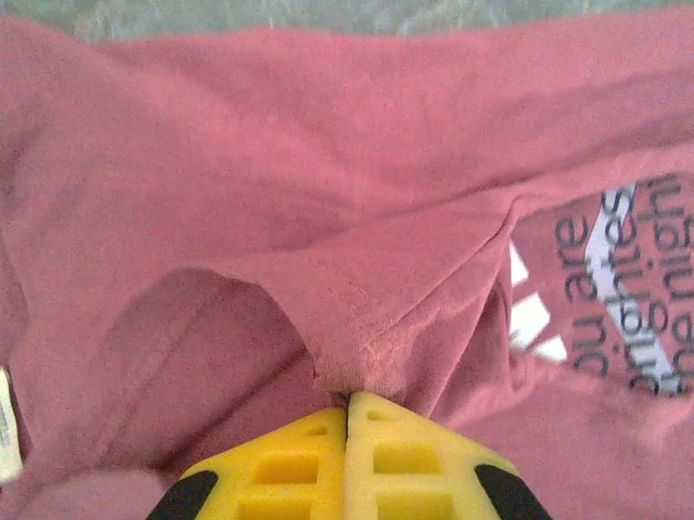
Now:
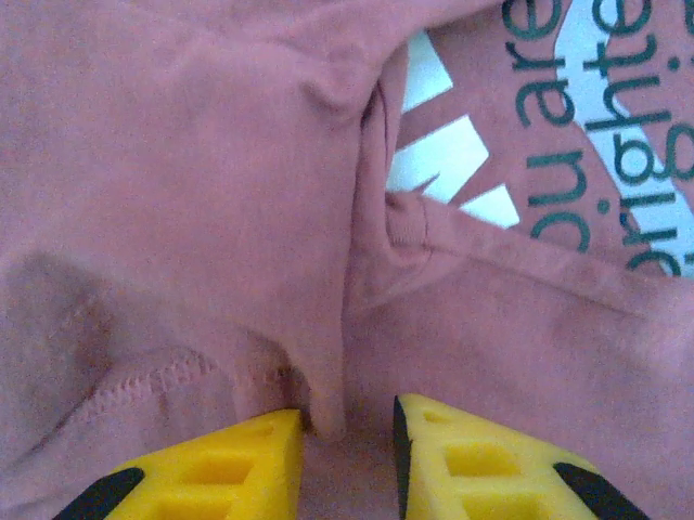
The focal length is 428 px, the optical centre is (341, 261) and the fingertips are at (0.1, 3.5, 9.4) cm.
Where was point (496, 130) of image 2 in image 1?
[553, 303]
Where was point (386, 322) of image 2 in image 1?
[491, 423]
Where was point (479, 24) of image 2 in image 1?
[542, 238]
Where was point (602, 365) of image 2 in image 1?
[616, 446]
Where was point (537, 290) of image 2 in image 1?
[579, 401]
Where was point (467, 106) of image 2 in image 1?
[537, 288]
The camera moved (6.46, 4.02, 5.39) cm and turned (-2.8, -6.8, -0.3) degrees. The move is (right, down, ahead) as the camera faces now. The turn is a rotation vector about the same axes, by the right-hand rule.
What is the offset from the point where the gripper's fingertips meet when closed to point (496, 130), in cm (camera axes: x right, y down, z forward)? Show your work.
Same point in image 1: (553, 303)
Lens distortion: small
Without the rotation = (553, 303) rotated by (2.8, 6.8, 0.3) degrees = (619, 285)
Disparity in y = 285 - 130 = 155 px
Pixels from centre = 285 - 261 = 24 px
Depth = (focal length · move down - pixels from centre · move ahead) / disparity = (428 · 4.02 - 24 · 5.39) / 155 = (1720.56 - 129.36) / 155 = 1591.2 / 155 = 10.3 cm
Right of the camera = (x - centre x) · depth / focal length = (496 - 341) · 10.3 / 428 = 3.7 cm
Down from the camera = (y - centre y) · depth / focal length = (130 - 261) · 10.3 / 428 = -3.2 cm
Offset = (right, down, depth) - fingertips = (3.7, -3.2, 10.3) - (0.1, 3.5, 9.4) = (3.6, -6.7, 0.9) cm
Is that point where the fingertips would close? no
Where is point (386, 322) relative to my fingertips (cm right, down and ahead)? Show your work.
Same point in image 1: (491, 423)
Lens distortion: small
Without the rotation = (491, 423) rotated by (2.8, 6.8, 0.3) degrees = (547, 408)
Disparity in x = 547 - 386 = 161 px
Pixels from centre = 547 - 341 = 206 px
Depth = (focal length · move right - pixels from centre · move ahead) / disparity = (428 · 6.46 - 206 · 5.39) / 161 = (2764.88 - 1110.34) / 161 = 1654.54 / 161 = 10.3 cm
Right of the camera = (x - centre x) · depth / focal length = (386 - 341) · 10.3 / 428 = 1.1 cm
Down from the camera = (y - centre y) · depth / focal length = (322 - 261) · 10.3 / 428 = 1.5 cm
Offset = (right, down, depth) - fingertips = (1.1, 1.5, 10.3) - (0.1, 3.5, 9.4) = (1.0, -2.0, 0.9) cm
Is that point where the fingertips would close? no
